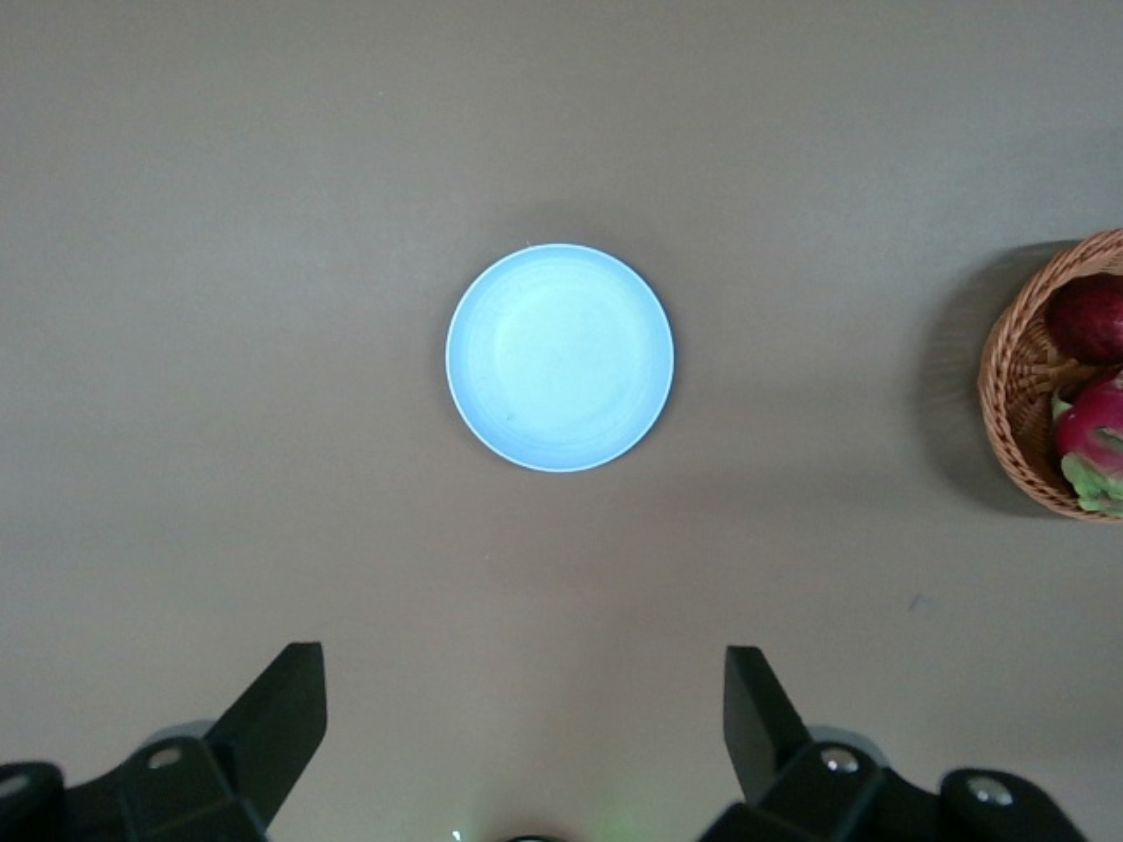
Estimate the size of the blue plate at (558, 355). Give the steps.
Real size ≈ 19.8 cm
Opposite edges: (559, 244), (559, 470)
Apparent size = 470 - 244 = 226 px
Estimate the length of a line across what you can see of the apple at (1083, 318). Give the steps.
Real size ≈ 6.9 cm
Opposite edges: (1083, 278), (1083, 362)
Apparent size = 362 - 278 = 84 px
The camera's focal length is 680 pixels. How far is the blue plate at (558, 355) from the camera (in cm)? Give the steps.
Depth = focal length × real size / apparent size = 680 × 19.8 / 226 = 59.6 cm
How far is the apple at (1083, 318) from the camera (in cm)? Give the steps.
Depth = focal length × real size / apparent size = 680 × 6.9 / 84 = 55.9 cm
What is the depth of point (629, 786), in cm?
69.3
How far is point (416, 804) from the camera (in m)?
0.702
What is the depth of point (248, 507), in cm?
64.7
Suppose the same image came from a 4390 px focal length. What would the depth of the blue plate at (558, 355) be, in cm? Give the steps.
Depth = focal length × real size / apparent size = 4390 × 19.8 / 226 = 384.6 cm
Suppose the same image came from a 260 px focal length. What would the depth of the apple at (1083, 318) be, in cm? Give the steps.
Depth = focal length × real size / apparent size = 260 × 6.9 / 84 = 21.4 cm
